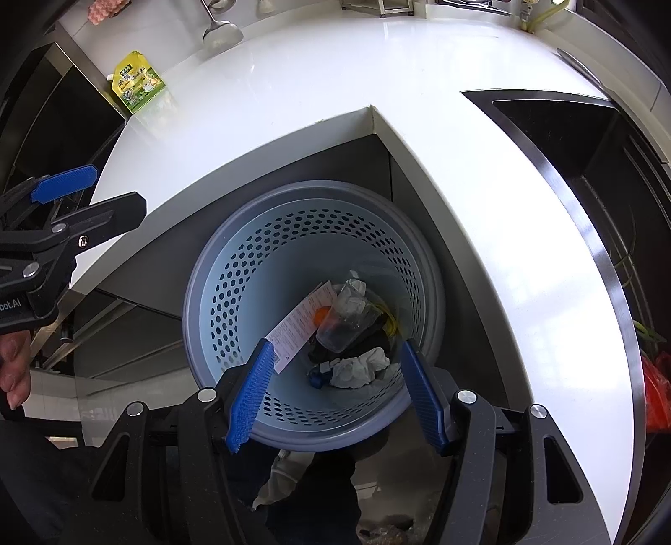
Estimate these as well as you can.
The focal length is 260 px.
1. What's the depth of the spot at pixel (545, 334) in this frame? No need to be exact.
~11 cm
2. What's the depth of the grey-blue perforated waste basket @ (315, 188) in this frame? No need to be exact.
~25 cm
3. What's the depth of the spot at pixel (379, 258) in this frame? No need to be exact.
~33 cm
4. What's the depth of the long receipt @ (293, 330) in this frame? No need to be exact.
~40 cm
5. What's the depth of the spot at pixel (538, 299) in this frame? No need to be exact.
~11 cm
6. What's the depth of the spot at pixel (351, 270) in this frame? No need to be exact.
~42 cm
